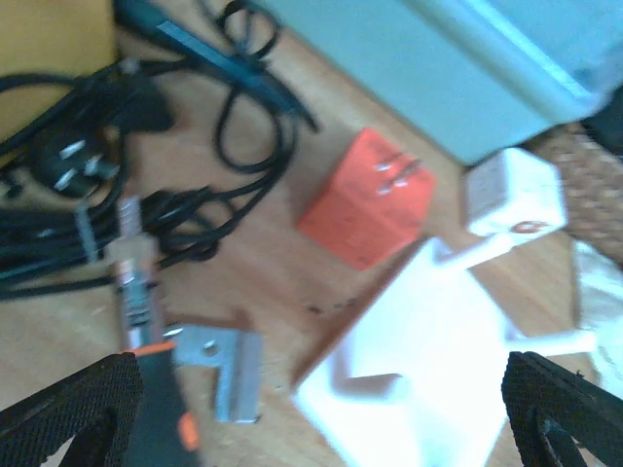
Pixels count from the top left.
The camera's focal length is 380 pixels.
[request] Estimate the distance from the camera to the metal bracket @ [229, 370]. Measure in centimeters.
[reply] 20.0 centimeters
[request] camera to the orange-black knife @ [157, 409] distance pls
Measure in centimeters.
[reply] 16.0 centimeters
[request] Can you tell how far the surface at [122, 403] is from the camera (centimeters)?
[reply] 8.8 centimeters
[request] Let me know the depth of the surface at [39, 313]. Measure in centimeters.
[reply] 18.6 centimeters
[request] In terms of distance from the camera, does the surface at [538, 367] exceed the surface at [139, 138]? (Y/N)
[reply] N
